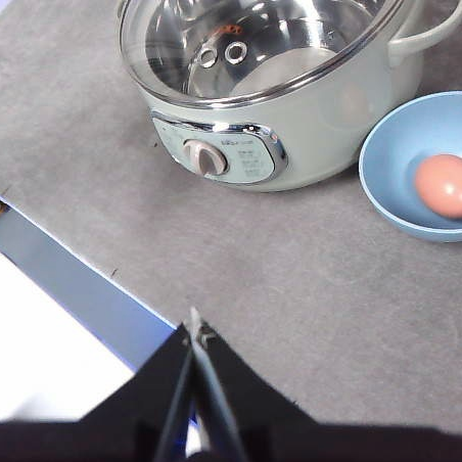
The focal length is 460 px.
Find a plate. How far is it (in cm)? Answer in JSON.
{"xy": [393, 174], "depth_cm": 37.8}
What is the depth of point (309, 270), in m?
0.39
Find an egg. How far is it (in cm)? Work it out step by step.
Pixel: (449, 185)
Endpoints: (450, 154), (450, 218)
Size in the image = 218 - 154 = 64 px
Actual size ≈ 4.9 cm
Depth = focal length * actual size / size in the image = 460 * 4.9 / 64 = 35.2 cm
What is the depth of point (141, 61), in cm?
39.6
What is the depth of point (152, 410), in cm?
8.3
